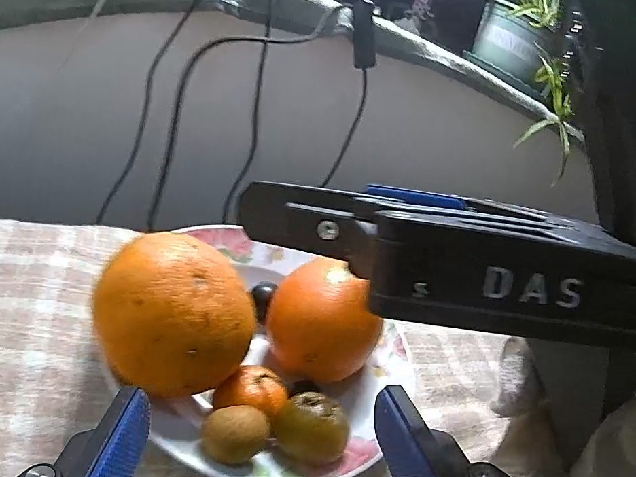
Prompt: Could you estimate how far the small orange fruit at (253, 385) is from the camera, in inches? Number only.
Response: 7.4

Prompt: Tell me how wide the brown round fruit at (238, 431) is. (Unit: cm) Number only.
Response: 2.8

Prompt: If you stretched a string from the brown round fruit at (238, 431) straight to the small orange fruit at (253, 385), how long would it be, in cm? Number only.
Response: 3.2

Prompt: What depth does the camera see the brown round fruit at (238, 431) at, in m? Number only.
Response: 0.159

